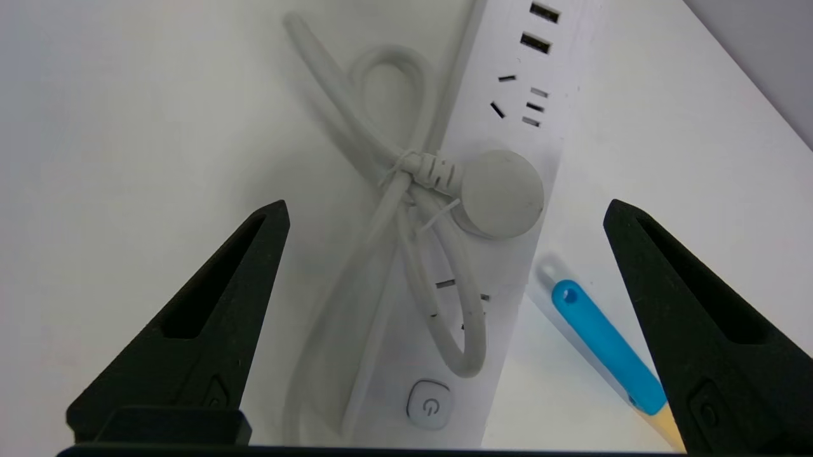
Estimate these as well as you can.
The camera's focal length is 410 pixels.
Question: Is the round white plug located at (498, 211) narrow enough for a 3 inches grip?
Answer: Yes

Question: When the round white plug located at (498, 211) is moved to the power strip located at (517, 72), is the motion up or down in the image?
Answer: up

